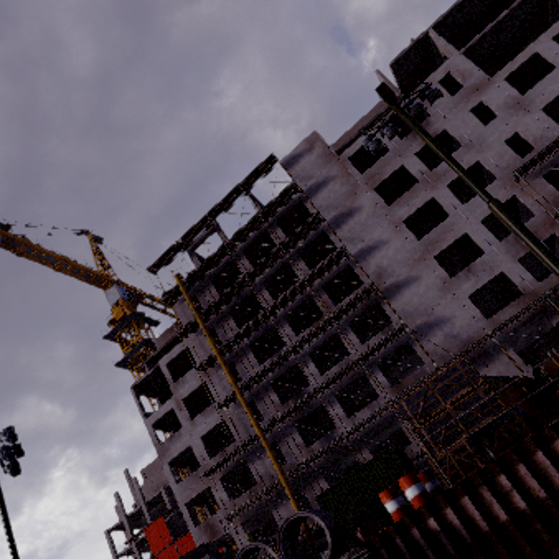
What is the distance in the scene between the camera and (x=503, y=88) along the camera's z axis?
41.9 m

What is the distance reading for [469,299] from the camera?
37.7m

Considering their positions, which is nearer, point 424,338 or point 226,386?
point 424,338

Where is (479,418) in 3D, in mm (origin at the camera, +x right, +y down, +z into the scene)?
(5246, 3705, 13781)

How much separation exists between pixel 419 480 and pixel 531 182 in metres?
30.8

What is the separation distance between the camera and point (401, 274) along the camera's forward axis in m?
40.6

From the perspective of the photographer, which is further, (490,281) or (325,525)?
(490,281)

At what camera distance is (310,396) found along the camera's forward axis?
39.6 m

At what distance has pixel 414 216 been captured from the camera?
43477 mm

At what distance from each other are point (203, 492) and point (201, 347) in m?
12.8

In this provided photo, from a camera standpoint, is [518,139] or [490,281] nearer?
[490,281]

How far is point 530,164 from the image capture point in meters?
37.9

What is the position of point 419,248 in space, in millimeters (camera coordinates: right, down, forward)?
(10458, -2142, 40661)

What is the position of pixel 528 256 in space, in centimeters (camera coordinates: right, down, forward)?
(1785, -144, 3913)

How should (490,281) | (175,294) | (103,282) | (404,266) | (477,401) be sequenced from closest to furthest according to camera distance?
(477,401) < (490,281) < (404,266) < (175,294) < (103,282)

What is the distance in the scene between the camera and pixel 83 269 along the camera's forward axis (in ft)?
220

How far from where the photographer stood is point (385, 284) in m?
41.0

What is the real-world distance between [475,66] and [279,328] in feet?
83.6

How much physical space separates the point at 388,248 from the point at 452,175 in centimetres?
706

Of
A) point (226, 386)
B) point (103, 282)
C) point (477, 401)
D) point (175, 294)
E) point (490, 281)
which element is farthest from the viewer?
point (103, 282)

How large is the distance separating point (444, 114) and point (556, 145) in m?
8.99

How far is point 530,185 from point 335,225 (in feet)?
47.7

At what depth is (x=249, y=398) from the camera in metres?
43.0
